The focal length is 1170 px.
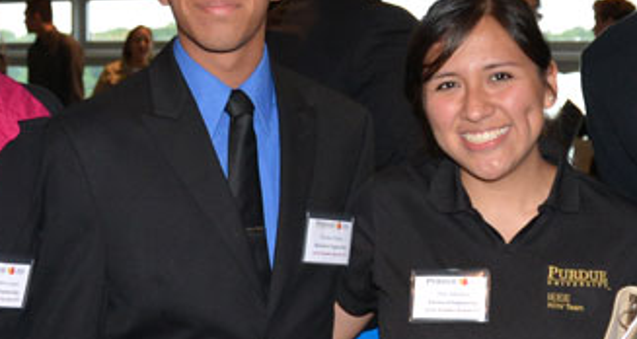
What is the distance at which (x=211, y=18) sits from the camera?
204cm

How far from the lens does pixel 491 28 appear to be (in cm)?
202

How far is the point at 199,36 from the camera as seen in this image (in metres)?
2.05

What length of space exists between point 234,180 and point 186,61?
0.24m

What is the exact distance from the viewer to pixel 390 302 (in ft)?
6.45

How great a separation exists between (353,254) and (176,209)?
316 millimetres

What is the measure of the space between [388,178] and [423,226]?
0.12 meters

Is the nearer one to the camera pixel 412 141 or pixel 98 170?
pixel 98 170

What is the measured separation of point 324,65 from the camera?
3.15 m

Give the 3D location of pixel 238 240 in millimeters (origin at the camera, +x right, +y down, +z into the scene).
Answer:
(-129, 116, 1963)

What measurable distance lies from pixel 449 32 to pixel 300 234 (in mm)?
433

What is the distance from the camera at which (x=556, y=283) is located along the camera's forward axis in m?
1.88

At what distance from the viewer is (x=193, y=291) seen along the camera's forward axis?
194cm

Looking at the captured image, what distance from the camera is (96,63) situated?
14187mm

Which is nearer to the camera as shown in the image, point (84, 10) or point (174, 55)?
point (174, 55)

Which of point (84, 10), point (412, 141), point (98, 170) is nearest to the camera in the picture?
point (98, 170)

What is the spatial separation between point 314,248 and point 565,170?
45 centimetres

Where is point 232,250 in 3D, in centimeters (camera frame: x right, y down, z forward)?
(-14, 13, 196)

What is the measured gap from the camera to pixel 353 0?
334 centimetres

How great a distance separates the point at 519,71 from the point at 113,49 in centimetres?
1229

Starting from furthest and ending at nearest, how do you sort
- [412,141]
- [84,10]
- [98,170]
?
1. [84,10]
2. [412,141]
3. [98,170]

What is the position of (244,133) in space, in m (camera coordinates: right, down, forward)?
(-0.13, -0.06, 2.06)

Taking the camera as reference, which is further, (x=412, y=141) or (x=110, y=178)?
(x=412, y=141)
